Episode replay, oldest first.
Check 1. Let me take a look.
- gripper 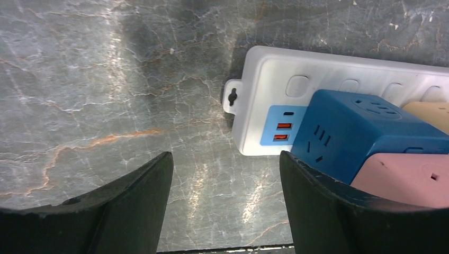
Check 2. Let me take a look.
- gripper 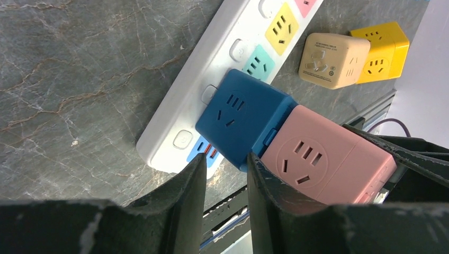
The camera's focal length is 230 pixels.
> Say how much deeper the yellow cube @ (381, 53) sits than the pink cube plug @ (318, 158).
Roughly 169 mm
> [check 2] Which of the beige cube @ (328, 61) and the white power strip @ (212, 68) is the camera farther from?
The beige cube
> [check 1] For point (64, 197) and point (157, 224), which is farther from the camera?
Point (64, 197)
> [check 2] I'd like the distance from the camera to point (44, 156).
Roughly 153 mm
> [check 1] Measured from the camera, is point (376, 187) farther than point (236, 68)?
No
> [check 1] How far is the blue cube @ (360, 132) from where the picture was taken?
Roughly 120 mm
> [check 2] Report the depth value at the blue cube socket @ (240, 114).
Roughly 160 mm
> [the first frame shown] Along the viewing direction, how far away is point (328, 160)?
Roughly 140 mm
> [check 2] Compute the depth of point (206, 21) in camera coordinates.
Roughly 186 mm
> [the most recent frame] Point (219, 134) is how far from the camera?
Roughly 166 mm
